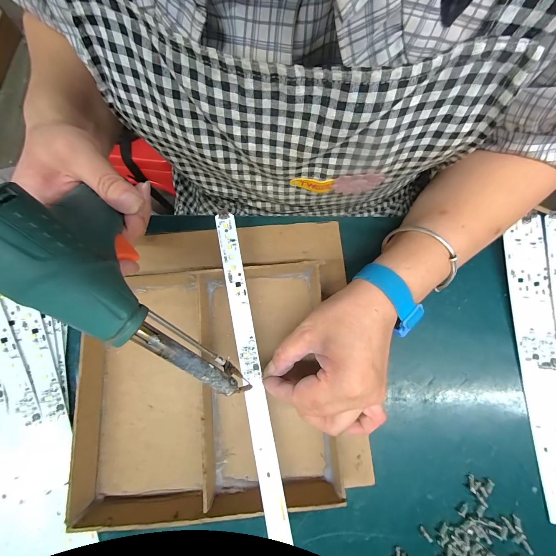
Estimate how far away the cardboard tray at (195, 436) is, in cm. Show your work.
Edges: (67, 500), (345, 500)
Actual span ≈ 25.5 cm
Span in the image = 345 - 67 = 278 px
Focal length ≈ 260 px
Depth = focal length * actual span / span in the image = 260 * 25.5 / 278 = 23.8 cm
